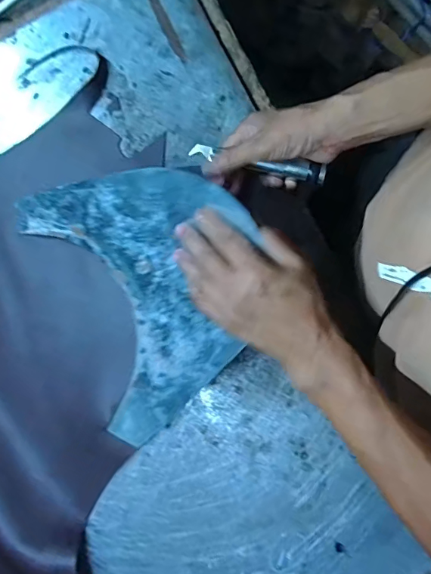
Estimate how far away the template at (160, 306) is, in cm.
45.8
